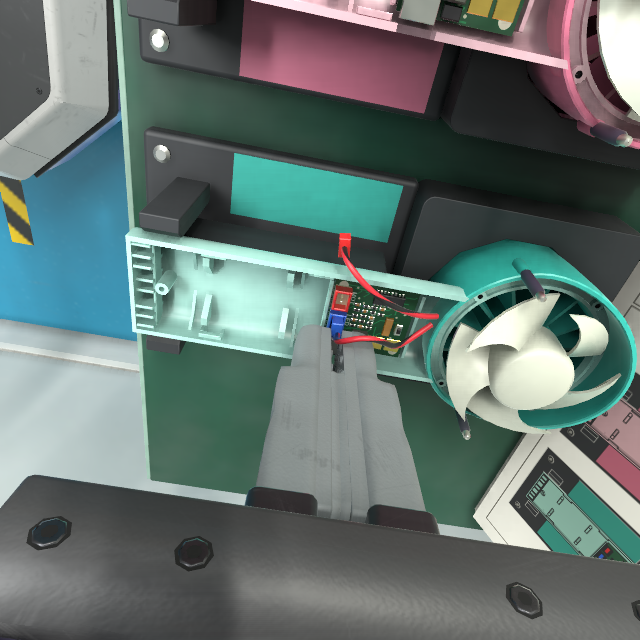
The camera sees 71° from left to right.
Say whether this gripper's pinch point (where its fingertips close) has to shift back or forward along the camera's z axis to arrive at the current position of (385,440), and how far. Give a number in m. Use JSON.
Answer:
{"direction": "back", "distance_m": 0.055}

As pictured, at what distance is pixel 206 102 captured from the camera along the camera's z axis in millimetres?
153

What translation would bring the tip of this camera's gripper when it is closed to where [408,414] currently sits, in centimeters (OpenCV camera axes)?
(4.3, 3.4, 7.9)

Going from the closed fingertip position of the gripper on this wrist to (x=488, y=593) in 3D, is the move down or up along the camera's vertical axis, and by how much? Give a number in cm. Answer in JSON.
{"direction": "down", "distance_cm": 2.1}

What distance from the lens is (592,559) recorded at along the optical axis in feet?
0.22

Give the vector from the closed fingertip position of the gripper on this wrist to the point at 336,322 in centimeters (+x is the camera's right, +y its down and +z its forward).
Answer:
(0.2, -1.4, -1.0)

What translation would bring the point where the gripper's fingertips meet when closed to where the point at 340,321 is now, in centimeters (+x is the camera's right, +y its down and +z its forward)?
(0.4, -1.5, -0.9)

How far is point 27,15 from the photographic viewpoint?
56.5 cm

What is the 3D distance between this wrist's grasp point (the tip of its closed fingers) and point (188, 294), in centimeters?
5.5

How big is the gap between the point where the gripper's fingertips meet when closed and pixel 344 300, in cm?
2.3

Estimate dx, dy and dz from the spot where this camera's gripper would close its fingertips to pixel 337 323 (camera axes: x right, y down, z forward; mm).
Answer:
(3, -14, -11)

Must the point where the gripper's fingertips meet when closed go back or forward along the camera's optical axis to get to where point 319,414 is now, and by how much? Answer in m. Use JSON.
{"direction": "back", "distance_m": 0.050}

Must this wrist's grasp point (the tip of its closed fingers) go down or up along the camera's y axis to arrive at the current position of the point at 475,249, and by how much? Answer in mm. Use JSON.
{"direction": "up", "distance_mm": 40}

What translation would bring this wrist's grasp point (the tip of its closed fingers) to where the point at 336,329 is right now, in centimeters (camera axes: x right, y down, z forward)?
(0.2, -1.2, -1.0)

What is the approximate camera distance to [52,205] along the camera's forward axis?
97.3cm

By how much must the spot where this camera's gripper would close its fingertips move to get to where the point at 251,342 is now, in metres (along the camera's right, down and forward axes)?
(-0.027, -0.007, 0.003)

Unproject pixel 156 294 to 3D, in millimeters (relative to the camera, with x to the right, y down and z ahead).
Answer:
(-54, -8, 147)
